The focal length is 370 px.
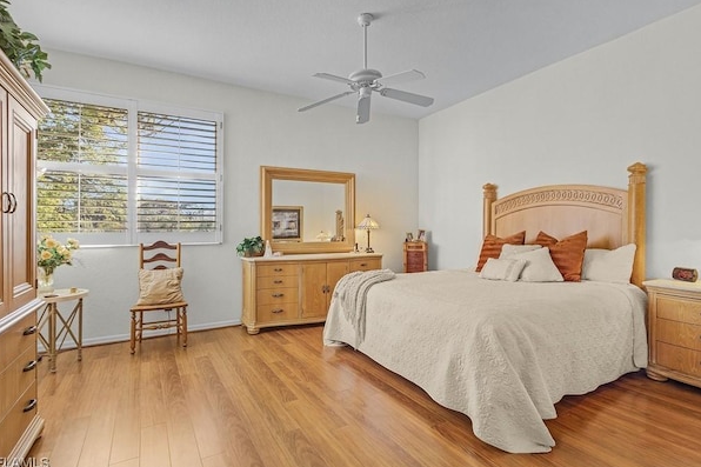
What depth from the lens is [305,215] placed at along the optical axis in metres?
4.91

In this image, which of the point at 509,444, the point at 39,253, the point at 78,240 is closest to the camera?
the point at 509,444

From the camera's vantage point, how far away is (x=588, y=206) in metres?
3.64

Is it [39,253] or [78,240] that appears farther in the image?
[78,240]

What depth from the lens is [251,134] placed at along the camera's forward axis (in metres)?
4.56

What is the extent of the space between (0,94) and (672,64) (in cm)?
447

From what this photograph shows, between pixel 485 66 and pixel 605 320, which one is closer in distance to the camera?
pixel 605 320

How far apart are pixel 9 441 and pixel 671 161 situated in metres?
4.68

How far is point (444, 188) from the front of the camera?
5.44 meters

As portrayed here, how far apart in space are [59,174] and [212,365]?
242cm

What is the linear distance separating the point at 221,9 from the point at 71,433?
3.06 meters

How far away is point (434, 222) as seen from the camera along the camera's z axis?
5618mm

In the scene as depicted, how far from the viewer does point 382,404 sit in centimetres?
249

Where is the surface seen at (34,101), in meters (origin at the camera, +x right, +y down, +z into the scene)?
(-1.62, -0.68, 1.87)

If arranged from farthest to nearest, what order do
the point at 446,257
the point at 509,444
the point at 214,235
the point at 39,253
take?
the point at 446,257
the point at 214,235
the point at 39,253
the point at 509,444

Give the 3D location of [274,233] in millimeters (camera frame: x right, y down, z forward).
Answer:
(-966, -1, 4700)

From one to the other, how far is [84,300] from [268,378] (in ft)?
7.41

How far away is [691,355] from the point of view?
266 cm

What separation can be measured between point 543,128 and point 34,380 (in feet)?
15.6

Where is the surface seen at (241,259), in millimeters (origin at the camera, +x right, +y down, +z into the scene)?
(-1328, 314, 4508)

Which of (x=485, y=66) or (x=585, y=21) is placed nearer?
(x=585, y=21)

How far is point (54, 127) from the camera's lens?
356cm

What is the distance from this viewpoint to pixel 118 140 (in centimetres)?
385
